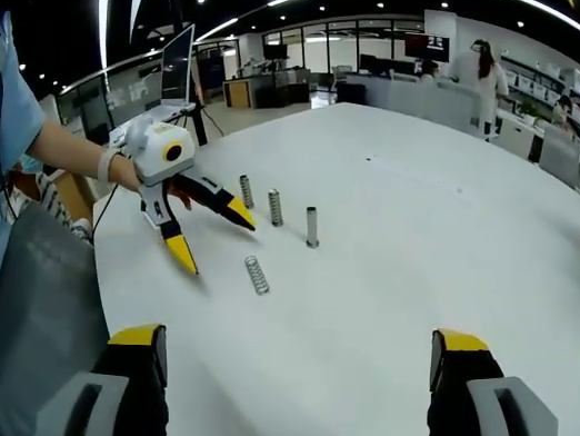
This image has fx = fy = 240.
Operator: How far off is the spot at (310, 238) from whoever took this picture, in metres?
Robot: That's 0.301 metres.
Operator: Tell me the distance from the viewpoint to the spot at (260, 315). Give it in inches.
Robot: Roughly 9.2 inches.
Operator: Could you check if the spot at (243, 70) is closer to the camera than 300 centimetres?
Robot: No
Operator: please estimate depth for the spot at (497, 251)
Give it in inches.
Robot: I'd estimate 10.1 inches.
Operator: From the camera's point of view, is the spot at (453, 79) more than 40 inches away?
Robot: Yes
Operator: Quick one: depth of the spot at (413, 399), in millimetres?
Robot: The depth is 140 millimetres.
